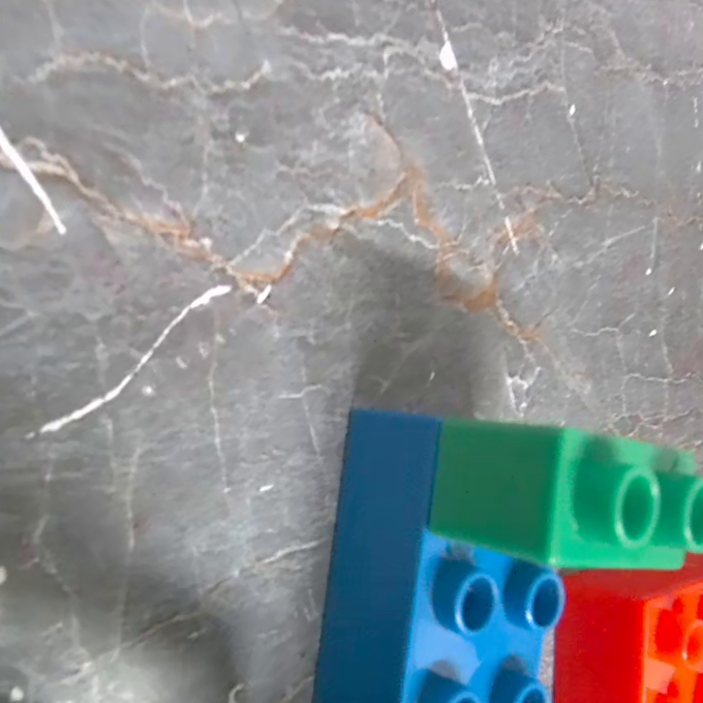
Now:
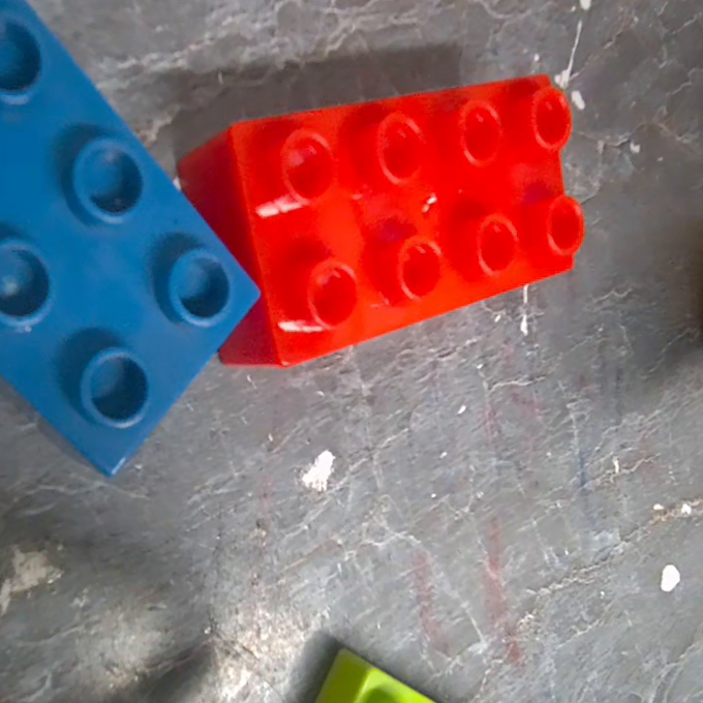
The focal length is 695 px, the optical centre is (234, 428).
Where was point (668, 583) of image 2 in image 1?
out of view
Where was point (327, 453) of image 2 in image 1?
out of view
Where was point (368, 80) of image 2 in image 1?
hidden
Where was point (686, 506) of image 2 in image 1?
out of view
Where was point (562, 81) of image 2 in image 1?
out of view
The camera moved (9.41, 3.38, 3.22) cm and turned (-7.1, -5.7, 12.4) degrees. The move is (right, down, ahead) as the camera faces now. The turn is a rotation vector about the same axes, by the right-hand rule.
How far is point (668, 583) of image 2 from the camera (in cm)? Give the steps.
Match in image 1: out of view, so can't triangulate
Depth ≈ 17.5 cm
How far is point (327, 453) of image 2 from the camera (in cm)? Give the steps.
Match in image 1: out of view, so can't triangulate
Depth ≈ 12.5 cm
